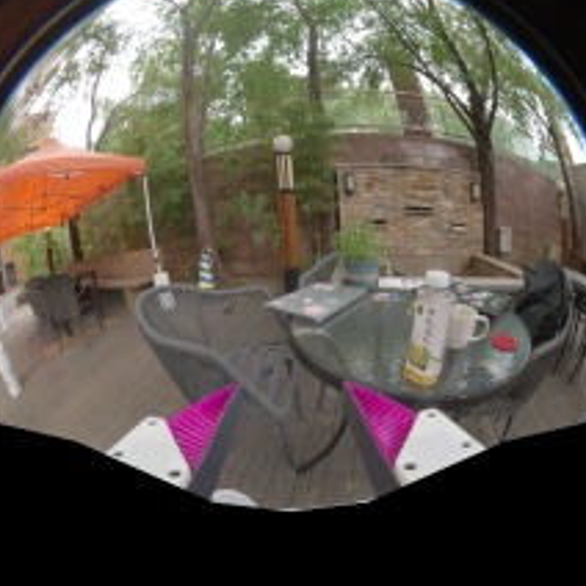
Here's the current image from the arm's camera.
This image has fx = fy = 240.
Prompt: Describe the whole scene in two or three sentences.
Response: This is an outdoor patio with a wooden deck, grey chairs and a round glass table holding several items. Trees and a wall with a stone panel stand behind it, and an orange canopy shades more seating on the left. Two gripper fingers with bright pink pads reach in from the bottom.

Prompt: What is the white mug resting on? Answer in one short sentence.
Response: The white mug is on the glass table.

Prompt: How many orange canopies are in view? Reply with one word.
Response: One

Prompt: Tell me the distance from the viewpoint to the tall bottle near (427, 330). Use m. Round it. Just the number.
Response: 0.35

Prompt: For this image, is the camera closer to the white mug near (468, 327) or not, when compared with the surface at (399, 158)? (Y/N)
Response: Y

